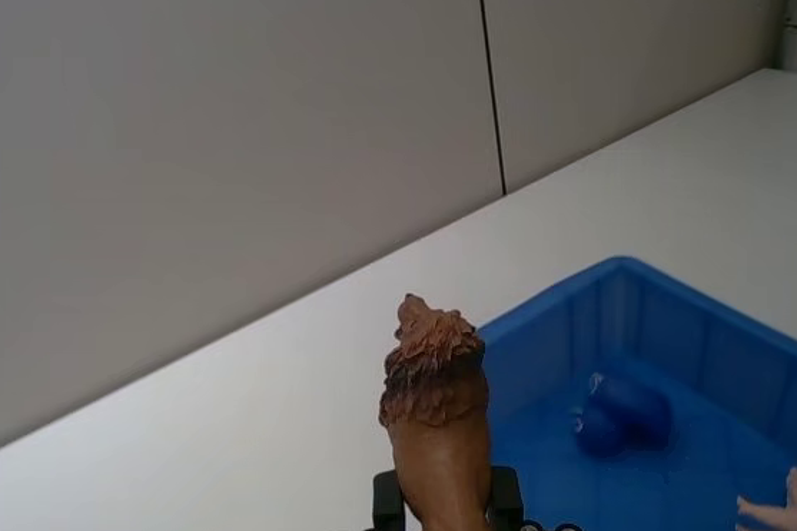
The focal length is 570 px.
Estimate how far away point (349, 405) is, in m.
0.378
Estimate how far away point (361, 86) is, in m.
0.454
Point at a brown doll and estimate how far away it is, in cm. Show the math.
Pixel: (437, 395)
Edge pixels: (394, 451), (488, 446)
Apparent span = sqrt((488 - 394)^2 + (451 - 446)^2) = 94 px
True span ≈ 2.8 cm
Distance from the camera = focal length * true span / apparent span = 570 * 2.8 / 94 = 17.0 cm
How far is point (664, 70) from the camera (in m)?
0.623
